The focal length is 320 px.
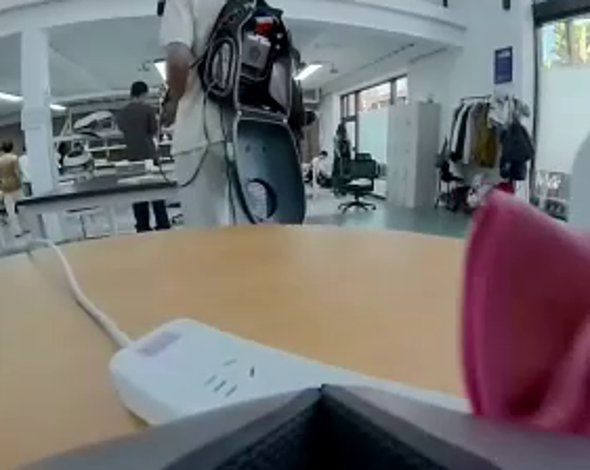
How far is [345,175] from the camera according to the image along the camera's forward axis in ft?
19.848

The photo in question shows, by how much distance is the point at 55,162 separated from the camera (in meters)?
3.205

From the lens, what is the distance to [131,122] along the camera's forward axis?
2940 mm

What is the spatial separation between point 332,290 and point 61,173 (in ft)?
13.759

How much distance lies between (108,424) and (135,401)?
29 millimetres

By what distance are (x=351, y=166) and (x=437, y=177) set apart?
5.444ft

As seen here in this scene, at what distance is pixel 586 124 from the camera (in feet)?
9.605

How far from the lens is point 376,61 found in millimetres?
5742

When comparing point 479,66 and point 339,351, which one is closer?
point 339,351

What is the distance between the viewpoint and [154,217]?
3357mm

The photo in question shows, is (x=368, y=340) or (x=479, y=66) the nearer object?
(x=368, y=340)

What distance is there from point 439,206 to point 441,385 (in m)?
5.428

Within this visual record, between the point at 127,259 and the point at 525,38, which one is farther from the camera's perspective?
the point at 525,38

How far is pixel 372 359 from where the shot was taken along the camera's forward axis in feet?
0.679

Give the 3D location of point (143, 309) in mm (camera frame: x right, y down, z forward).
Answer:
(-148, 72, 293)

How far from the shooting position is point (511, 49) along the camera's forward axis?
3428 millimetres

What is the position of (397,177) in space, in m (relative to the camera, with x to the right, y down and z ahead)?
(1.906, -1.081, 5.656)

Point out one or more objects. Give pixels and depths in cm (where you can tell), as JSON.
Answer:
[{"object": "table", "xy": [280, 288], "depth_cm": 32.9}, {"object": "cloth", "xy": [574, 324]}]
